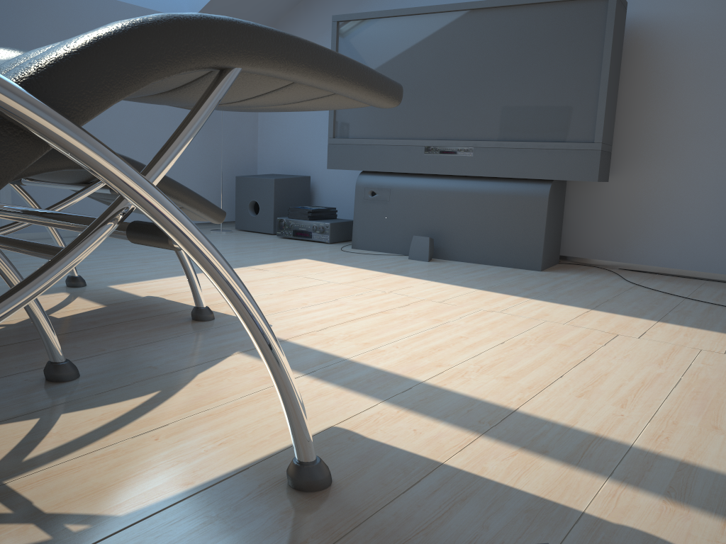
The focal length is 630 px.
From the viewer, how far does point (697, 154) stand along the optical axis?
10.9ft

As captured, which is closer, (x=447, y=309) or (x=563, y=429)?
(x=563, y=429)

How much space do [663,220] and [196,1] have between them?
341 cm

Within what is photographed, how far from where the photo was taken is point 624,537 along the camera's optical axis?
36.2 inches

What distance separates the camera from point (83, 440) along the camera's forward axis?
1158 mm

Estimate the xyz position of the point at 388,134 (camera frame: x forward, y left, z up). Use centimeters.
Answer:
(385, -16, 84)

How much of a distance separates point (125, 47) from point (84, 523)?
0.65 metres

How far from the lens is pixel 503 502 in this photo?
1.00 metres

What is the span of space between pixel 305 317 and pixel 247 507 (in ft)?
4.00

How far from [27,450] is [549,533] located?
34.9 inches

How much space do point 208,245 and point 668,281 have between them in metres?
3.05

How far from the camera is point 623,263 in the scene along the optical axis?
3608 millimetres

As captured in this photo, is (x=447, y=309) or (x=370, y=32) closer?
(x=447, y=309)

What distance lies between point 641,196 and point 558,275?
71cm

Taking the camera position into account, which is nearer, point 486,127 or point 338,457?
point 338,457

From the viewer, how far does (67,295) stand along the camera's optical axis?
7.65 ft

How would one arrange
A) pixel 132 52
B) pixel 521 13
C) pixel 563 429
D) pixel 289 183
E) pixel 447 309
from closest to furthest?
1. pixel 132 52
2. pixel 563 429
3. pixel 447 309
4. pixel 521 13
5. pixel 289 183

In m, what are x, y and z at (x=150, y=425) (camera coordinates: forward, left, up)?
(1.24, 0.42, -0.30)

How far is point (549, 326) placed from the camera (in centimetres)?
218

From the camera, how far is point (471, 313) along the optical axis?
2332mm

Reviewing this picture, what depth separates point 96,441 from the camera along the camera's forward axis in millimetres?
1154

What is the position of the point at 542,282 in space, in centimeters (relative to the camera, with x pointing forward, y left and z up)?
(305, -87, -5)

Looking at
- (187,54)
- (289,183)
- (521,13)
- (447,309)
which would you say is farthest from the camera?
(289,183)
